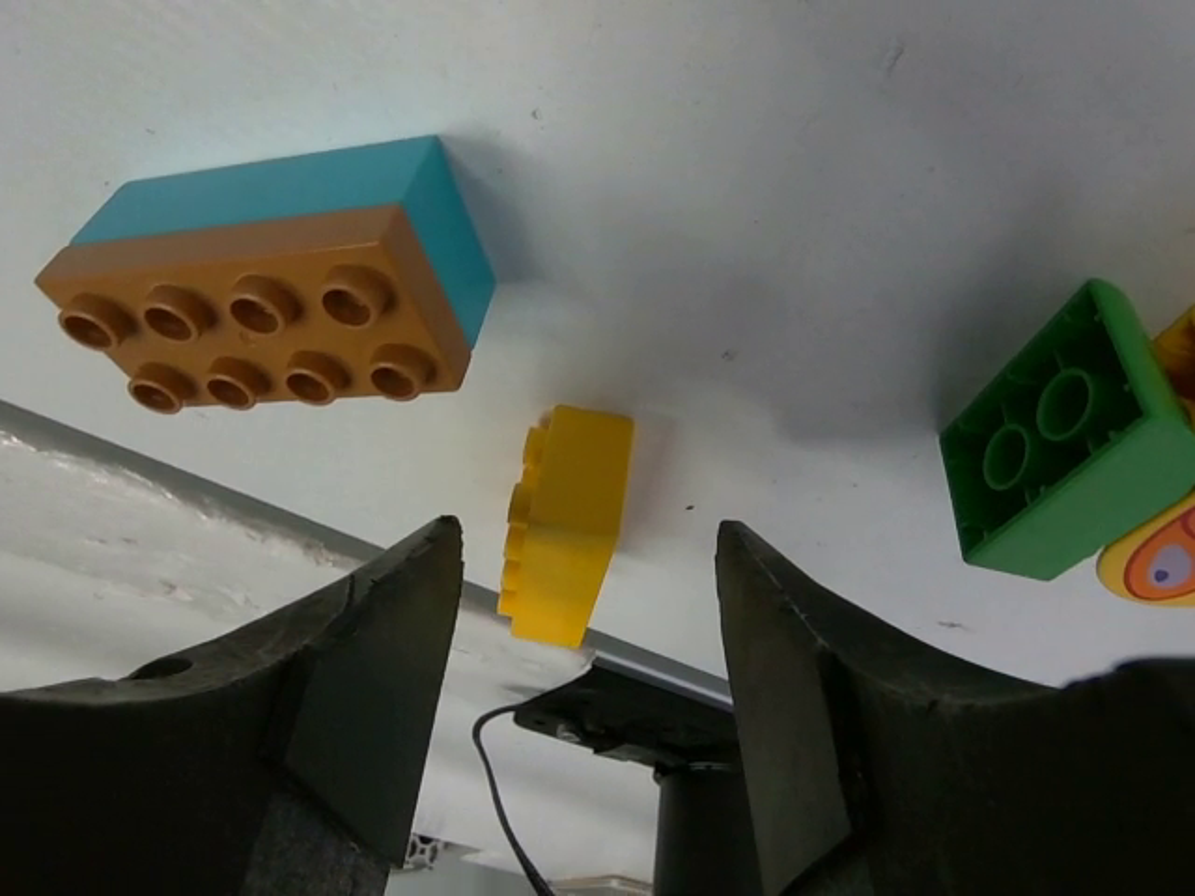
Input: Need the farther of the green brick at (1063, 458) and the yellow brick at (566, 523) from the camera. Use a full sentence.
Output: Comparing the yellow brick at (566, 523) and the green brick at (1063, 458), the more distant object is the yellow brick.
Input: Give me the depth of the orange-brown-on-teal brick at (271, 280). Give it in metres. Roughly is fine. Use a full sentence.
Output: Relative to the camera, the orange-brown-on-teal brick at (271, 280) sits at a depth of 0.11 metres.
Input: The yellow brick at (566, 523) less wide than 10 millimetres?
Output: No.
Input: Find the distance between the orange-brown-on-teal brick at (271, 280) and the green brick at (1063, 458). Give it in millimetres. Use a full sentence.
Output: The distance from the orange-brown-on-teal brick at (271, 280) to the green brick at (1063, 458) is 135 millimetres.
